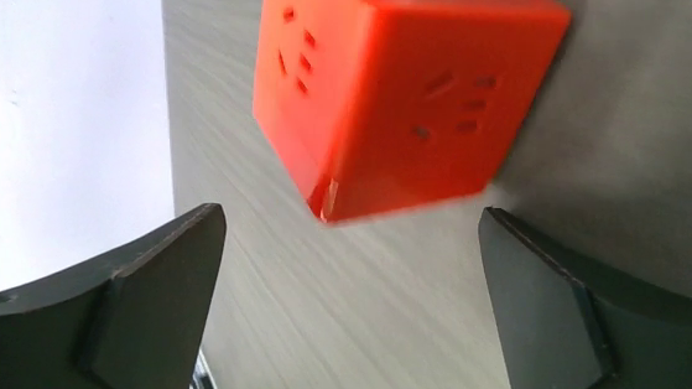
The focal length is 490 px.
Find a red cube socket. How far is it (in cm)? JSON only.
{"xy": [400, 74], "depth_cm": 10.0}
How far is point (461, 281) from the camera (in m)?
0.168
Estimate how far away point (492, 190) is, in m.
0.150
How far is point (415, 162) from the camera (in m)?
0.122
